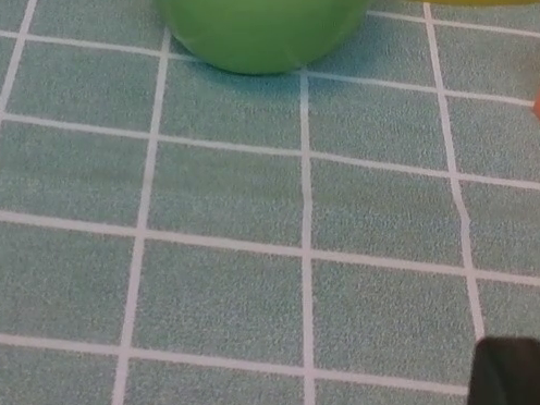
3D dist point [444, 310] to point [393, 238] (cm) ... 3
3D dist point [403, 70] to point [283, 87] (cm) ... 5
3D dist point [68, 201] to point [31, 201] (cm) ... 1
